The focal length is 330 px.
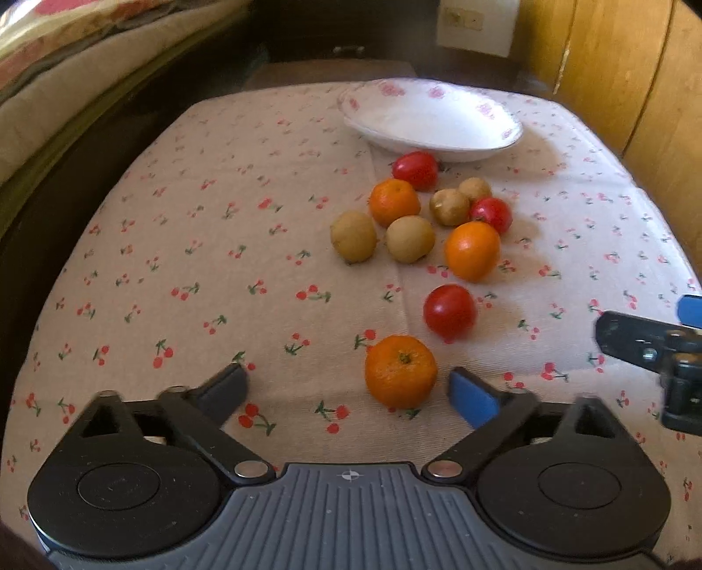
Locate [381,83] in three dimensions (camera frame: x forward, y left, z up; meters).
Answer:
(0.324, -0.036, 0.250)

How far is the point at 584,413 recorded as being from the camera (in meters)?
0.08

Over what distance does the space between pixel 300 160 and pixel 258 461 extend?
0.26 metres

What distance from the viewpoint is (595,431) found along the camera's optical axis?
0.235ft

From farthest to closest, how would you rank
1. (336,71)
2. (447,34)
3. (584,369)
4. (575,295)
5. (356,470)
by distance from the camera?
1. (447,34)
2. (336,71)
3. (575,295)
4. (584,369)
5. (356,470)

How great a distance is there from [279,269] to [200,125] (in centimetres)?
27.8

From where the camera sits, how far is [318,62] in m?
0.47

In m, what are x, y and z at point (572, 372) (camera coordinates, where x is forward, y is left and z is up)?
(0.155, -0.128, -0.043)

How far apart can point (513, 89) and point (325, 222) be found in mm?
1379

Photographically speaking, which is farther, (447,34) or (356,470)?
(447,34)

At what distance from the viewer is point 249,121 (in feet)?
1.08

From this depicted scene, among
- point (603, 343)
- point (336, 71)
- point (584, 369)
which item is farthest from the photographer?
point (336, 71)

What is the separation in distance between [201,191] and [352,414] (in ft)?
0.70

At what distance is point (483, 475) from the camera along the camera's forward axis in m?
0.06

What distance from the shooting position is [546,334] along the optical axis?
0.17 metres

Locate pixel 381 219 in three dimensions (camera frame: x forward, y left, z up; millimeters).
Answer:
(209, -20, 50)

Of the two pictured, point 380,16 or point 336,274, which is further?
point 380,16

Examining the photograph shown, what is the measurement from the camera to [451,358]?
163mm

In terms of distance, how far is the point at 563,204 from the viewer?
24.2cm

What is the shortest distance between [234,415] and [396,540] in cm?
12.2

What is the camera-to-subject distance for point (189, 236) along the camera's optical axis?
0.21 m

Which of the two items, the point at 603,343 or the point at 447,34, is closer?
the point at 603,343
